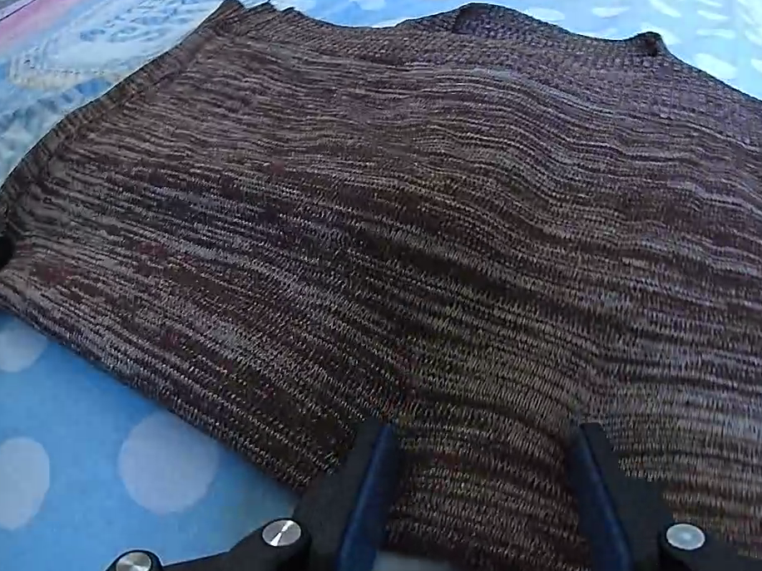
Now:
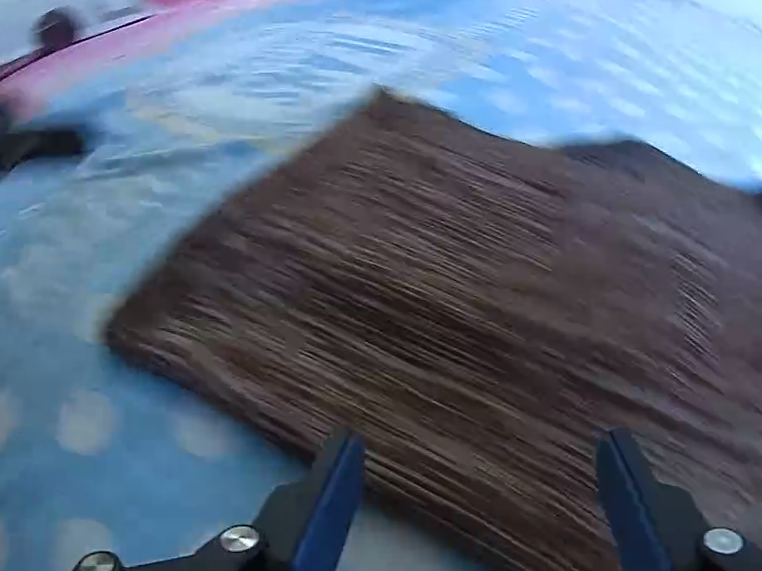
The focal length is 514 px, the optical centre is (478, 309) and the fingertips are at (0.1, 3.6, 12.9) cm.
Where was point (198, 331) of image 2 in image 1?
[23, 261]
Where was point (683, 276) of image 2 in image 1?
[537, 122]
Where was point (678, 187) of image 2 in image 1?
[536, 42]
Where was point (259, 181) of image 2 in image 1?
[92, 104]
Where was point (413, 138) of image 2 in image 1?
[247, 37]
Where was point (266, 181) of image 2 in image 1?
[96, 103]
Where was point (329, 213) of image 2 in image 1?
[149, 119]
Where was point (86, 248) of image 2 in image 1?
out of view
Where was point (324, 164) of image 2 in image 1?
[155, 76]
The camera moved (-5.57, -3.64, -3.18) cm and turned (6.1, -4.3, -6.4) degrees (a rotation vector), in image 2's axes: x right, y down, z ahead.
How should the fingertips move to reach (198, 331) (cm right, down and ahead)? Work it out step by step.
In image 1: (23, 261)
Lens distortion: too large to triangulate
Estimated depth ~ 19.1 cm
Right of the camera ~ -11.7 cm
Down from the camera ~ 0.9 cm
Offset = (right, down, depth) - fingertips = (-11.7, 0.9, 19.1) - (0.1, 3.6, 12.9) = (-11.8, -2.7, 6.2) cm
Between the fingers? no
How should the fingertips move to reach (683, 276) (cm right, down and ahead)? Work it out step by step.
In image 1: (537, 122)
Lens distortion: too large to triangulate
Estimated depth ~ 22.9 cm
Right of the camera ~ 9.7 cm
Down from the camera ~ -1.5 cm
Offset = (right, down, depth) - fingertips = (9.7, -1.5, 22.9) - (0.1, 3.6, 12.9) = (9.6, -5.1, 10.0) cm
Between the fingers? no
